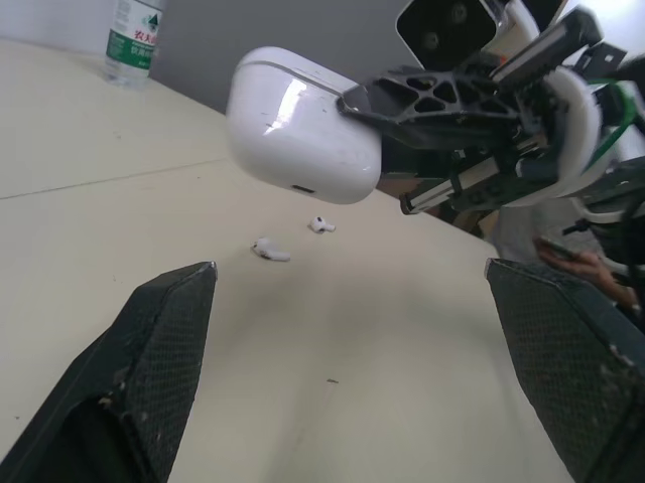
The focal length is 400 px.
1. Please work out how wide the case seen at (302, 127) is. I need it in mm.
49
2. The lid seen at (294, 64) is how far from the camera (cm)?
12.1
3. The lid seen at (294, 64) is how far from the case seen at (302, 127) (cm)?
2.3
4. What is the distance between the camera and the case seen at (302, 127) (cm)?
11.3
